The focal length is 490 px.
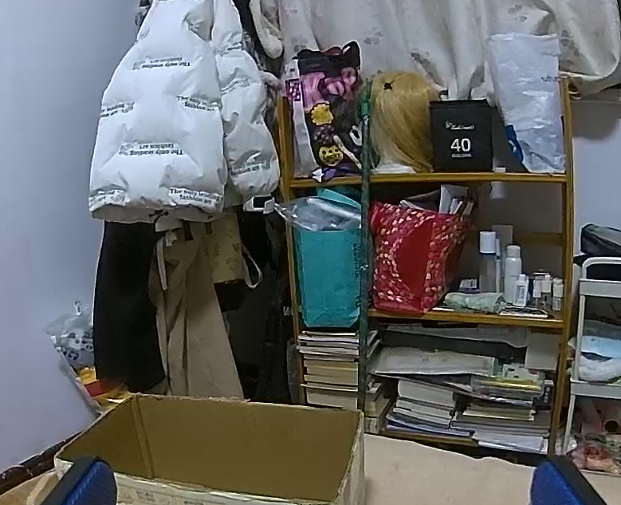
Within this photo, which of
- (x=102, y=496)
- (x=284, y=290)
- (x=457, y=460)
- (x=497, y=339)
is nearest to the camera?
(x=102, y=496)

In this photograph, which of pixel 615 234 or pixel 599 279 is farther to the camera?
pixel 615 234

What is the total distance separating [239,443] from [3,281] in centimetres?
102.2

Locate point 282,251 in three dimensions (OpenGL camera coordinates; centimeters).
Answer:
(-8.0, 0.3, -141.4)

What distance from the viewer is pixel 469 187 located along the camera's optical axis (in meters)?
1.149

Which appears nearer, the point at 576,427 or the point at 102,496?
the point at 102,496

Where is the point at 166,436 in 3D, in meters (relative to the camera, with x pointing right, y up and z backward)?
(-0.154, -0.190, -0.478)

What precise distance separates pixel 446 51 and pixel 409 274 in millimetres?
602

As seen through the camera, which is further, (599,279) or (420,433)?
(420,433)

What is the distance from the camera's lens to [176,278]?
1218 millimetres

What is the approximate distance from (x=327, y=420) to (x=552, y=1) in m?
1.129

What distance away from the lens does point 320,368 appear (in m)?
1.230

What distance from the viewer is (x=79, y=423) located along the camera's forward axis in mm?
1317

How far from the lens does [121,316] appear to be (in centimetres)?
116.3

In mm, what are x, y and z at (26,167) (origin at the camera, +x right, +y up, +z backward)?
(-785, 259, -1200)

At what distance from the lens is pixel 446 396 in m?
1.144

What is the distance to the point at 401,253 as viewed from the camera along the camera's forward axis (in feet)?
3.713

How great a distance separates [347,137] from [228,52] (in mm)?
363

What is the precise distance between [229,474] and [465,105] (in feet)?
3.031

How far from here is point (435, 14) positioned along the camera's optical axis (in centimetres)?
119.9

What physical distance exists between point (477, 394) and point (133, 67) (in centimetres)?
111.0

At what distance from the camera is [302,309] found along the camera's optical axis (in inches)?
48.64

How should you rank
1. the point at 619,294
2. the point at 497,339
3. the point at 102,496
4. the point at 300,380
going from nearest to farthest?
the point at 102,496 → the point at 619,294 → the point at 497,339 → the point at 300,380
